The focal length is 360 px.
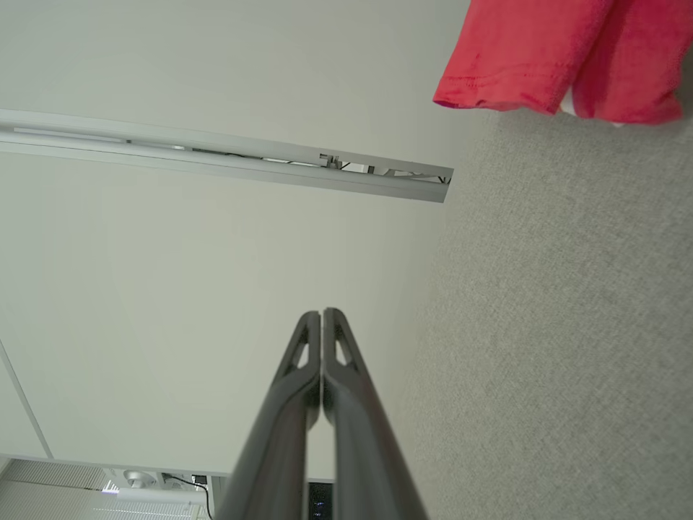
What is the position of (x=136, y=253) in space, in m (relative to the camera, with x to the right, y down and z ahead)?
(-0.398, -0.013, 0.648)

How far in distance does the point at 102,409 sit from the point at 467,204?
3.236 feet

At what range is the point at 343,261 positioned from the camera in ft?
2.25

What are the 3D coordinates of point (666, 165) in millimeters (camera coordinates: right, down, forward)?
(130, -38, 151)

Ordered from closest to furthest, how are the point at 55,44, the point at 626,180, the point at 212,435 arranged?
the point at 626,180, the point at 55,44, the point at 212,435

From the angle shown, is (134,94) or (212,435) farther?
(212,435)

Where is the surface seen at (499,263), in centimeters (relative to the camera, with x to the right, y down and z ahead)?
(10.8, 0.2, 26.1)

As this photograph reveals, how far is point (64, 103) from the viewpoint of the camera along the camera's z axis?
0.52 meters

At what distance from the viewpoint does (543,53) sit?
0.508 feet

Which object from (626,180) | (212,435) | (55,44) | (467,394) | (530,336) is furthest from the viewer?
(212,435)

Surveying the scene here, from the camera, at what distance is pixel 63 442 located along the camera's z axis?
0.91 meters

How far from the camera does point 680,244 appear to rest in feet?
0.47

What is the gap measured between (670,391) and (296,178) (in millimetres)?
537

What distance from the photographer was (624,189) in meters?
0.17

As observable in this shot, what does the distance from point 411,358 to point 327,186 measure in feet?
1.05

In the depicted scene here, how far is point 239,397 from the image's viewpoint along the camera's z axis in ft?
2.81

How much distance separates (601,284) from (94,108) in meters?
0.68

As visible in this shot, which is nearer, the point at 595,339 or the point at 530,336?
the point at 595,339

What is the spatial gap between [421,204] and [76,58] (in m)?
0.60

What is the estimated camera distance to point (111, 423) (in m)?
0.88

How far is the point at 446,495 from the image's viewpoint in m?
0.30

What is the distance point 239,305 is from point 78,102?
0.45 meters

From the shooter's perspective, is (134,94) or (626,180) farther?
(134,94)
